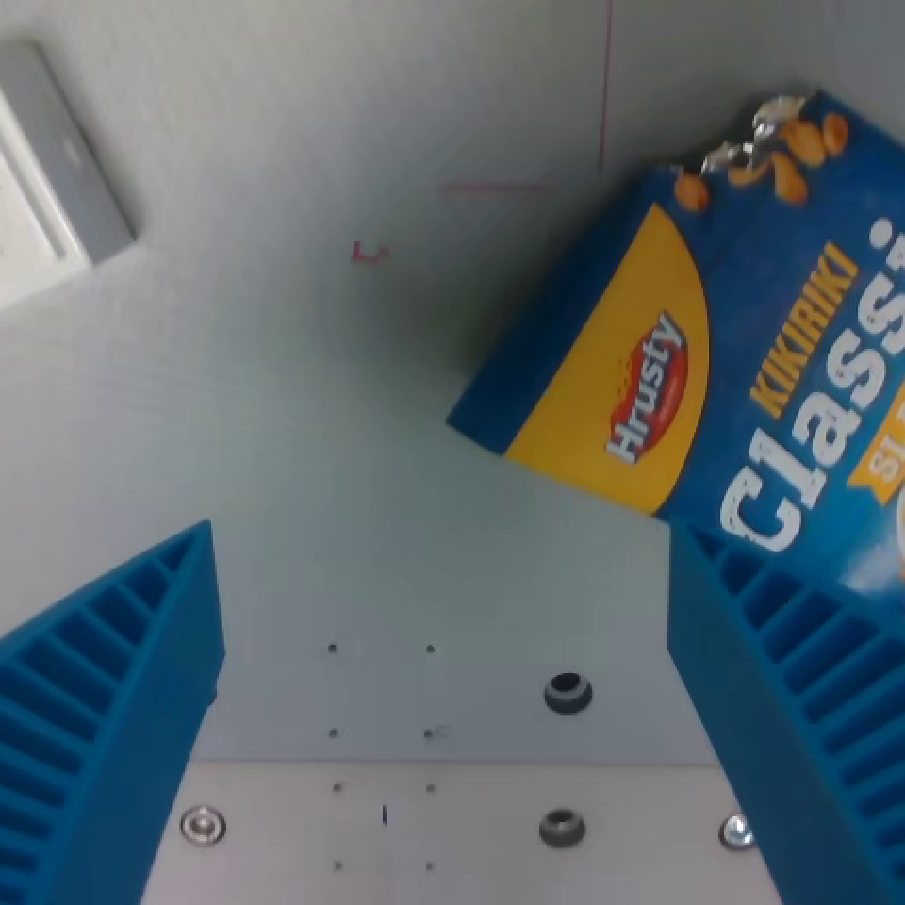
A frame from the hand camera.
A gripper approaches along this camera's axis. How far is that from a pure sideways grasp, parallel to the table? 69°
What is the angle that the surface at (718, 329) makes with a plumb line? 87°
